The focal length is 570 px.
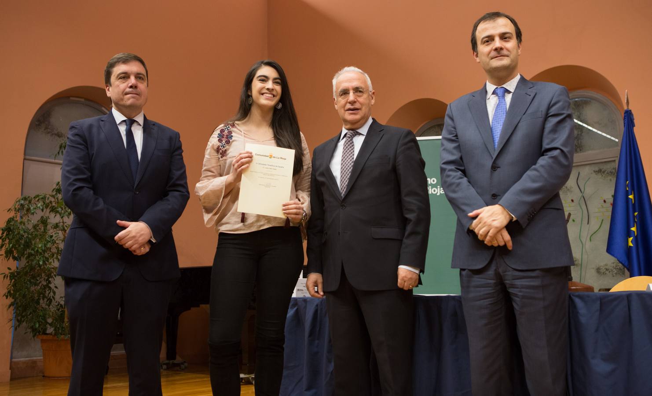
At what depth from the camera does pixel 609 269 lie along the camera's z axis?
17.5 feet

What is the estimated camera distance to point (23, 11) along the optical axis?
552cm

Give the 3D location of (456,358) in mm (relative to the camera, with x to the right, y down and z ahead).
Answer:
(556, 683, 2432)

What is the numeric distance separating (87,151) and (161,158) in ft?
0.93

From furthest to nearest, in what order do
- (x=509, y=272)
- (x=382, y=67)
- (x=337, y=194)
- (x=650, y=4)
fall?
(x=382, y=67), (x=650, y=4), (x=337, y=194), (x=509, y=272)

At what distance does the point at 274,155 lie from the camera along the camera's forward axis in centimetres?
236

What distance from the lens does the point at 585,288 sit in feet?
8.52

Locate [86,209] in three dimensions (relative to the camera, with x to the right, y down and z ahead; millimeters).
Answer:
(-890, 43, 2117)

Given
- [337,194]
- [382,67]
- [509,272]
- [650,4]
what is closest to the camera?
[509,272]

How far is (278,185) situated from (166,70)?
4.81 m

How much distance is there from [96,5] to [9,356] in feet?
11.9

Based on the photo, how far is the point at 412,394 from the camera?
2309 mm

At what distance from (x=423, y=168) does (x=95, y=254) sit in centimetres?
132

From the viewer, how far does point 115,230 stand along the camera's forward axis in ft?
7.01

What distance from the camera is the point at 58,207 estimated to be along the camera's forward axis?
5297 millimetres

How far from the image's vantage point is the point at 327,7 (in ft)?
23.5

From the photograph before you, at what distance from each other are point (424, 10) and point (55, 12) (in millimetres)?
3845

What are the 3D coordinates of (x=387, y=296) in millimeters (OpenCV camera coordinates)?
(232, 373, 2154)

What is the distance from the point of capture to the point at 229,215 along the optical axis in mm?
2354

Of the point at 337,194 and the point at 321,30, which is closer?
the point at 337,194

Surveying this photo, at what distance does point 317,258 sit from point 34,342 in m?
4.50

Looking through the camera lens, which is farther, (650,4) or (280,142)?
(650,4)

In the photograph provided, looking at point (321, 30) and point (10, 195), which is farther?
point (321, 30)
